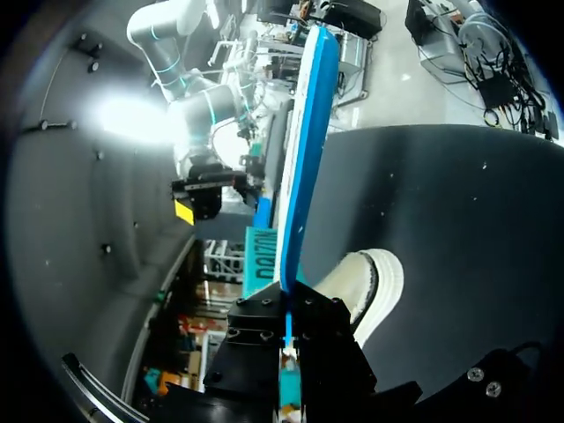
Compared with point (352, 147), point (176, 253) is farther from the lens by 12 feet.
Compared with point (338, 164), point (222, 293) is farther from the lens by 12 feet.
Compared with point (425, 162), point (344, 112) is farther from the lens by 5 feet.
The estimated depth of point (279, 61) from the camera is 9 feet.
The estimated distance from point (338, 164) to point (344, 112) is 6 feet.
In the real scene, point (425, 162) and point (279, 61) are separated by 13 feet, point to point.
